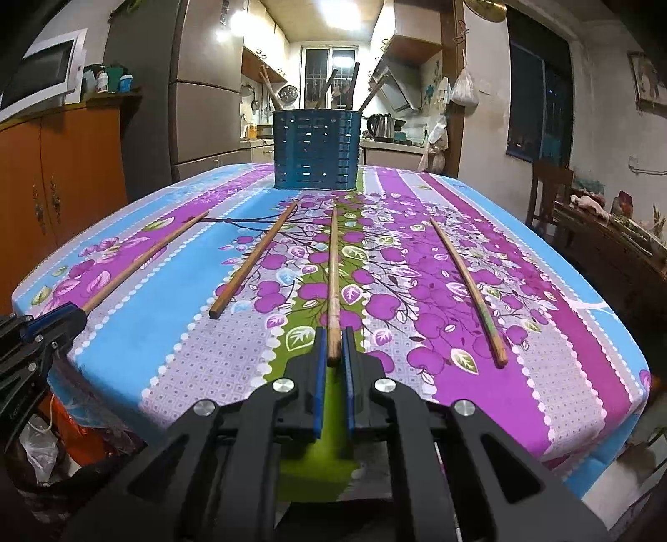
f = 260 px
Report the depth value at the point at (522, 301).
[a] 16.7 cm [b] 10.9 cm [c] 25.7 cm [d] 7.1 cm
a
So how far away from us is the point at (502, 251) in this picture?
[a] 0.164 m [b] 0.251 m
b
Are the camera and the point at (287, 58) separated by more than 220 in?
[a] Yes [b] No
b
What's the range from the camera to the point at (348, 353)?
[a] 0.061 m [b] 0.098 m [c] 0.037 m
b
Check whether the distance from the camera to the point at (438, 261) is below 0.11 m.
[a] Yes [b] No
b
